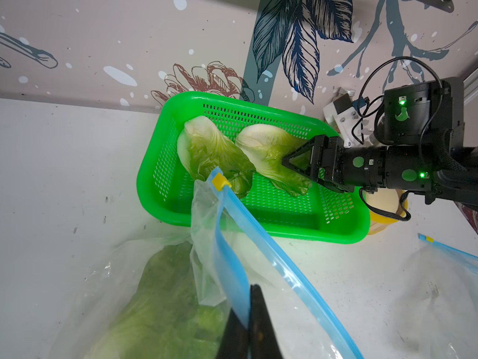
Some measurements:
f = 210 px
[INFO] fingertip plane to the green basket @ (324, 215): 0.286 meters.
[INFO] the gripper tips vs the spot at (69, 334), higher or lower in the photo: Higher.
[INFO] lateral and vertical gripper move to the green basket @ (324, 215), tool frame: Right: 0.165 meters, then down: 0.168 meters.
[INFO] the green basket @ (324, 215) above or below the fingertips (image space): Above.
